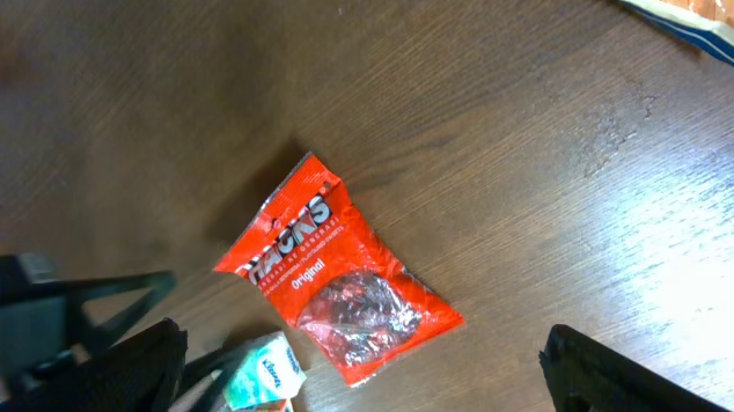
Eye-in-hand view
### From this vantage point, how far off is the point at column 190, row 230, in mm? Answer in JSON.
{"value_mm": 323}

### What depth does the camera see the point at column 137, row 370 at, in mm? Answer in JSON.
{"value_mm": 75}

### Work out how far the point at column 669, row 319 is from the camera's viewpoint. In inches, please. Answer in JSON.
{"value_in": 10.5}

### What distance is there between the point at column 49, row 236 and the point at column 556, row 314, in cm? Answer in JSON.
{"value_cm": 45.8}

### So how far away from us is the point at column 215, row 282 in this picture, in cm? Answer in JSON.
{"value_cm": 33.2}

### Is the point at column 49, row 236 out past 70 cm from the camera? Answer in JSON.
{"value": false}

